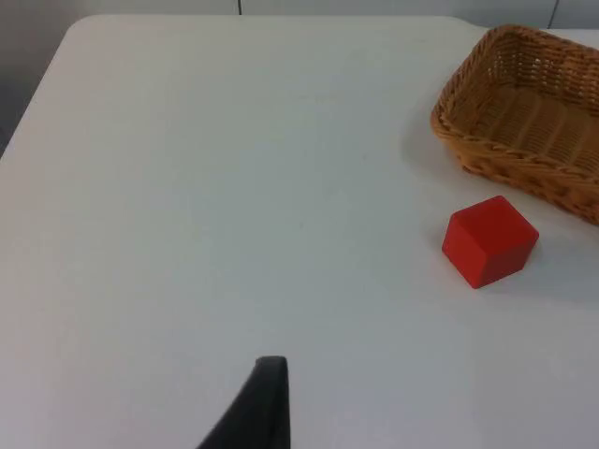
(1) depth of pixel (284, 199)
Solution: 54.0cm
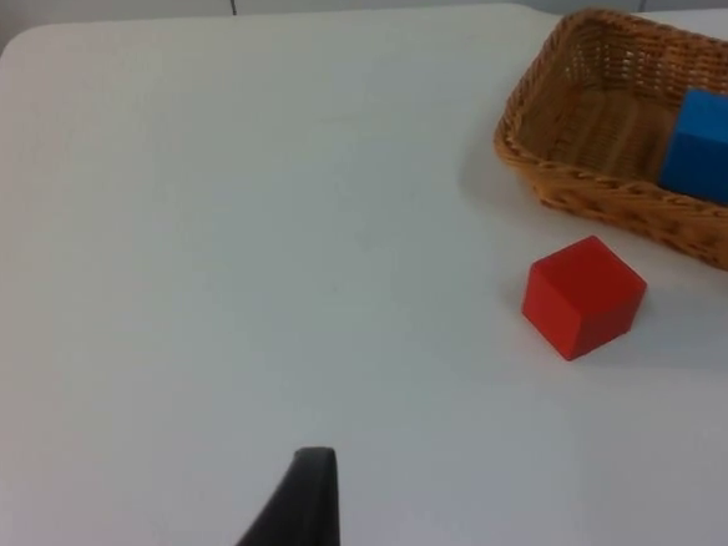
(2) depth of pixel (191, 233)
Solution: 55.9cm
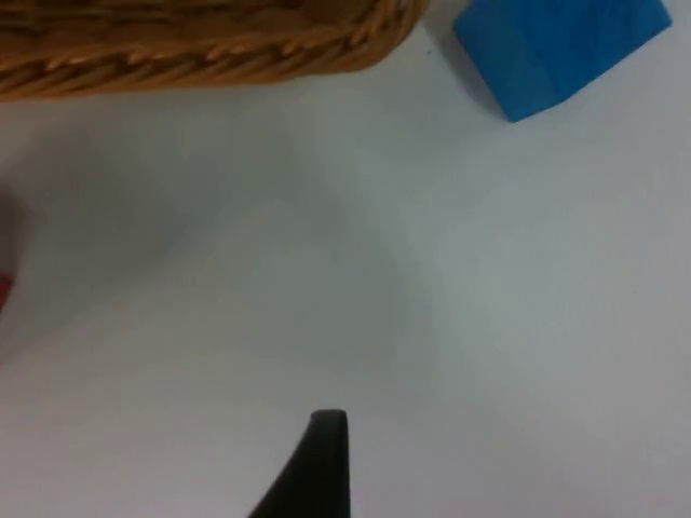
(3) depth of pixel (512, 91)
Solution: 26.6cm
